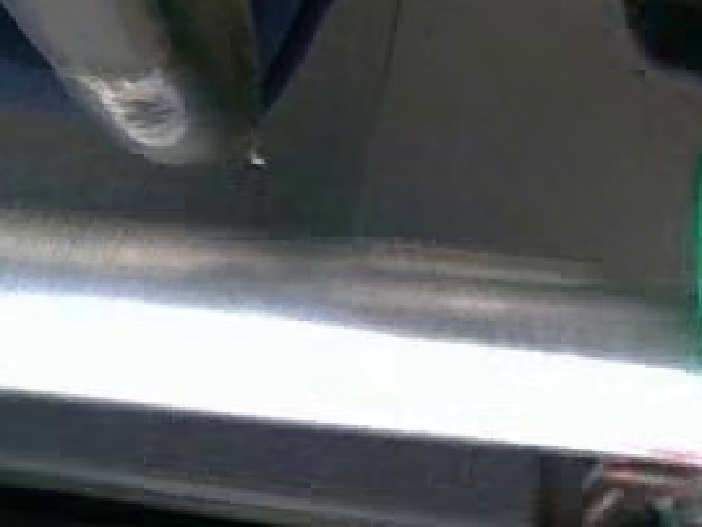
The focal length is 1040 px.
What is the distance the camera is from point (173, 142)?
101mm

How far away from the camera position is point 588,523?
0.919 metres

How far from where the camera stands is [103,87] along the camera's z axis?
0.088 meters

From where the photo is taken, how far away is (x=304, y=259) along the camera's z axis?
0.093 metres
